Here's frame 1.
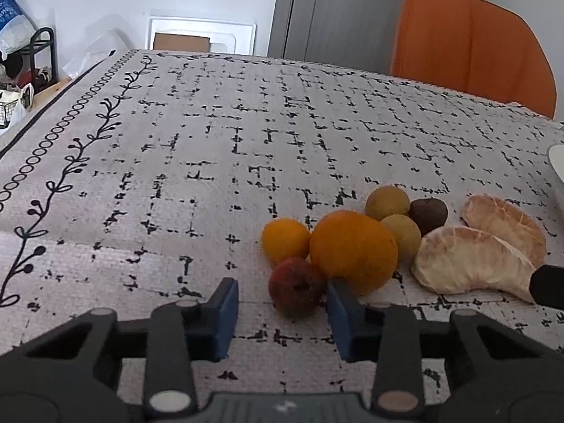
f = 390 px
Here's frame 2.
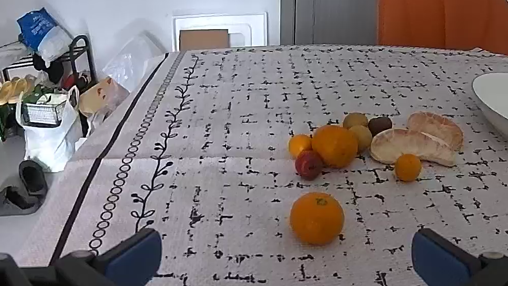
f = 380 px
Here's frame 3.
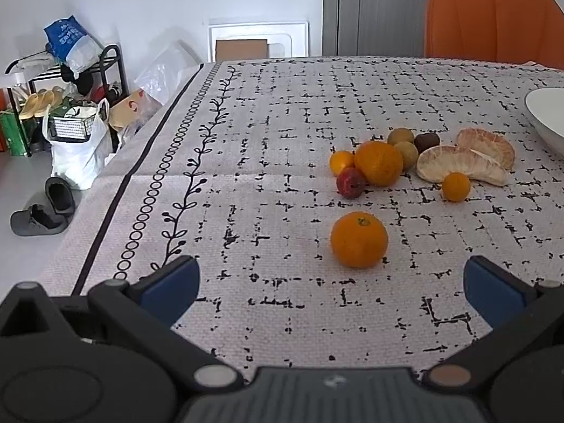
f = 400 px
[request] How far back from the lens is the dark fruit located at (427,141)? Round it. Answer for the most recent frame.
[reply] 39 centimeters from the camera.
